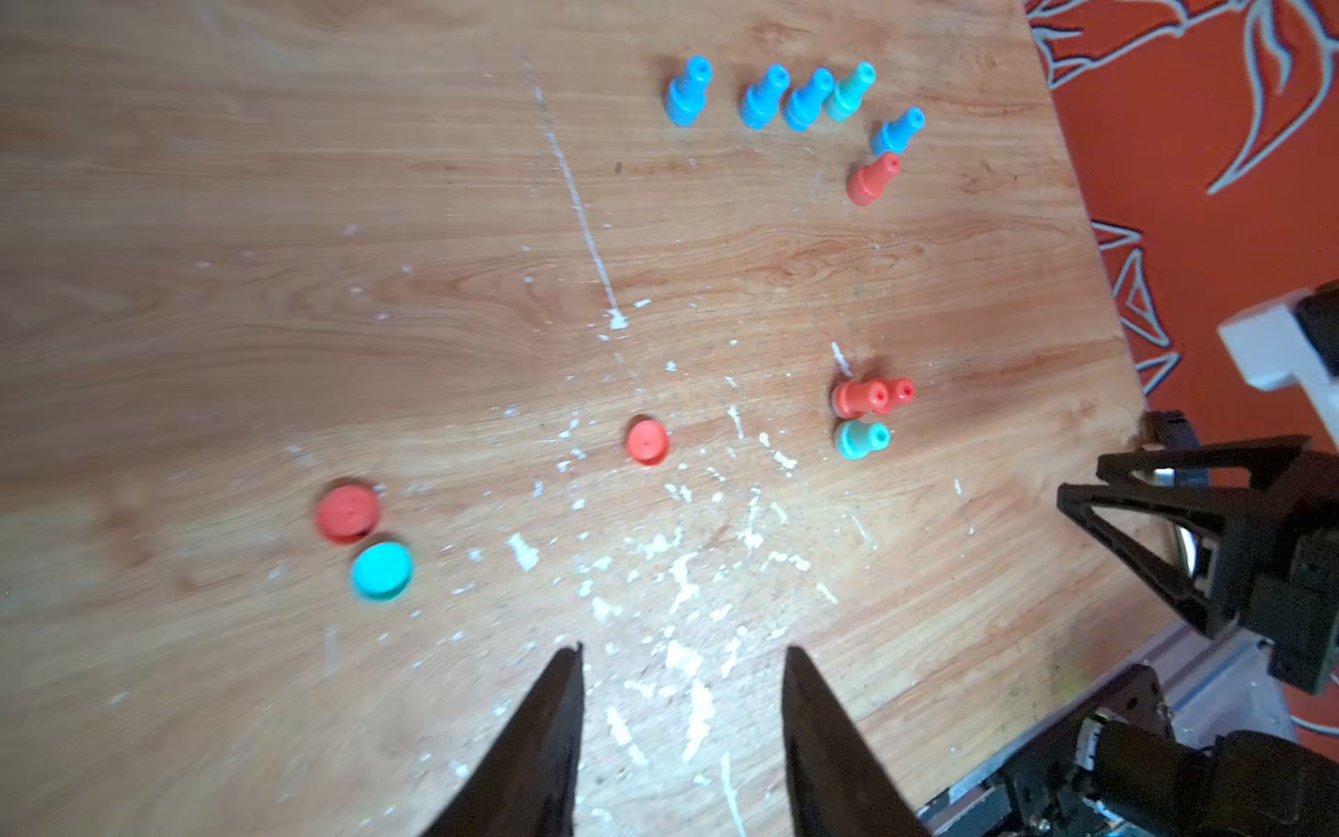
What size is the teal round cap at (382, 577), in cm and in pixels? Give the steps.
Real span ≈ 2.7 cm
Edges: (382, 542), (382, 600)
Apparent span = 600 − 542 = 58 px
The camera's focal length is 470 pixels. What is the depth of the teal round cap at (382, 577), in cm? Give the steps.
Distance = focal length × real span / apparent span = 470 × 2.7 / 58 = 21.9 cm
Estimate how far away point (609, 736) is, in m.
0.259
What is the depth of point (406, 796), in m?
0.224
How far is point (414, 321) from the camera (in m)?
0.259
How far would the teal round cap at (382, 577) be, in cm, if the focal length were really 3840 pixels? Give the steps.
Distance = focal length × real span / apparent span = 3840 × 2.7 / 58 = 178.8 cm
